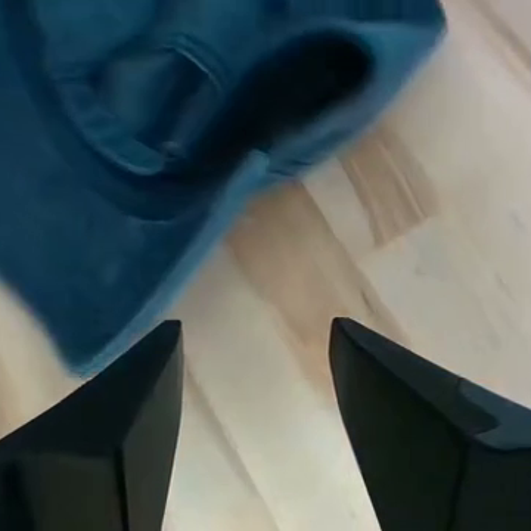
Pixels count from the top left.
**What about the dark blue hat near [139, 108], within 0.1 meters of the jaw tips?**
no

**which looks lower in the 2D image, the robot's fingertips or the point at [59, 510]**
the point at [59, 510]

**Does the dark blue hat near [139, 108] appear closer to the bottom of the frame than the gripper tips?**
no

